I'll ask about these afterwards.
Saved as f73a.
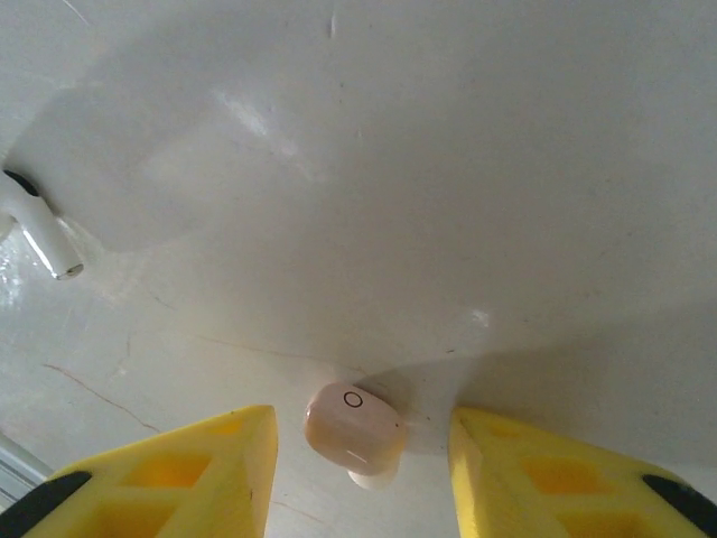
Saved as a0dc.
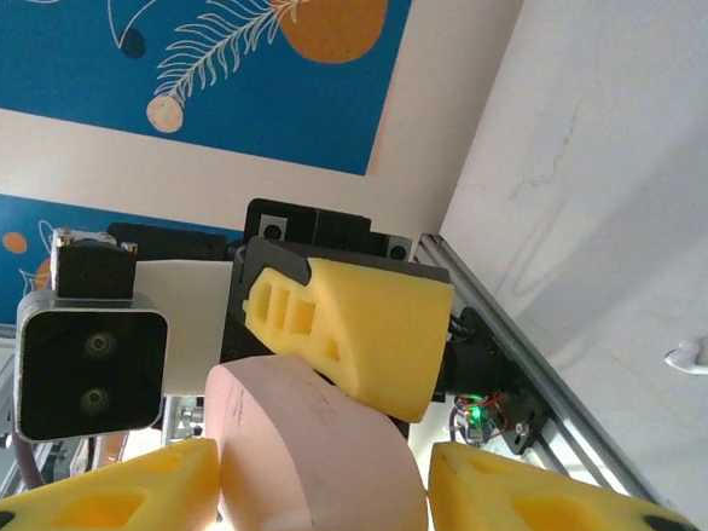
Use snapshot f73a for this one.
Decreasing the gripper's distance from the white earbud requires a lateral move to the left.
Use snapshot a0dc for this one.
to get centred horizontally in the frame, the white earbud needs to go left.
